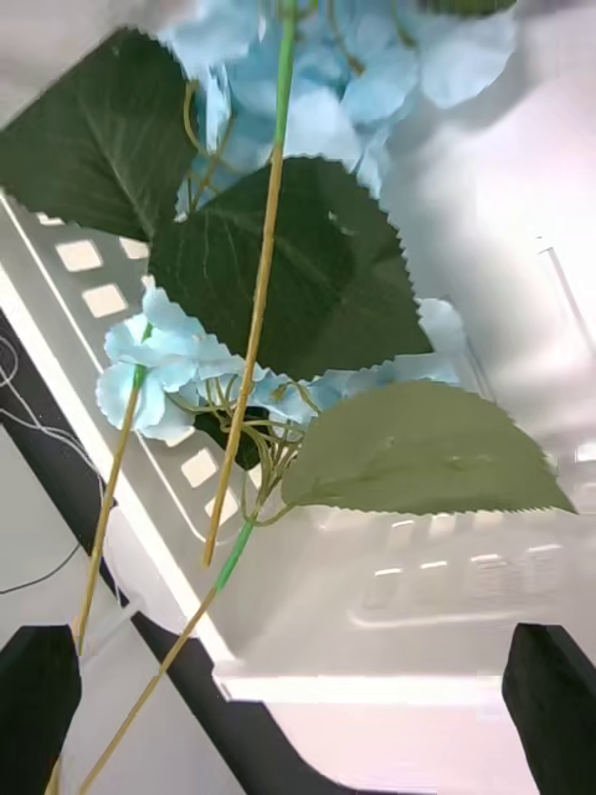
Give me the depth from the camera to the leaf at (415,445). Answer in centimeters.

18.8 cm from the camera.

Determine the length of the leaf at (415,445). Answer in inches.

About 3.4 in.

